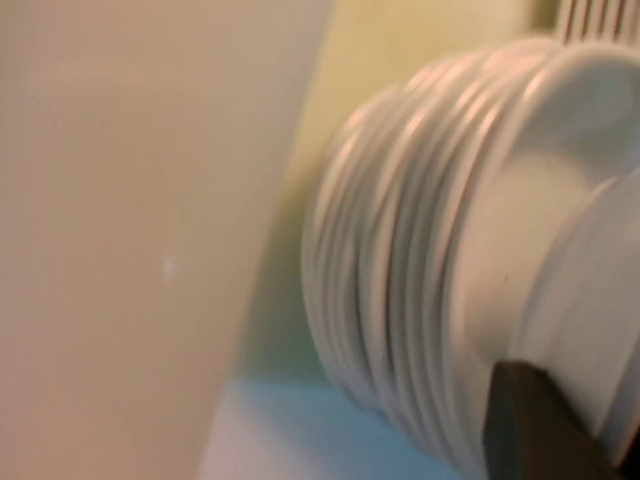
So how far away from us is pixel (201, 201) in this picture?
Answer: 21.2 centimetres
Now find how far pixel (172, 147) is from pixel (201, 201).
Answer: 2.1 centimetres
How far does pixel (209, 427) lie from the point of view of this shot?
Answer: 22.0 centimetres
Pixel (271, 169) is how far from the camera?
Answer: 22.5 centimetres
